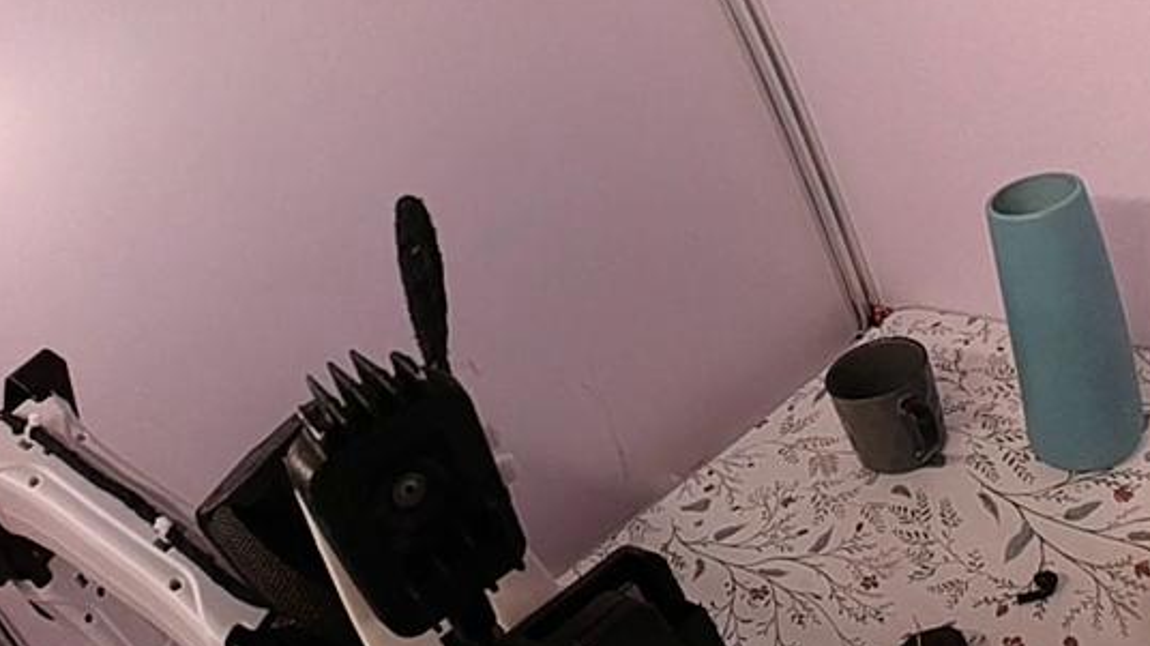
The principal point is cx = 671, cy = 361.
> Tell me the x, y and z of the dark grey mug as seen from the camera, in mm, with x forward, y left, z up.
(575, -177, -60)
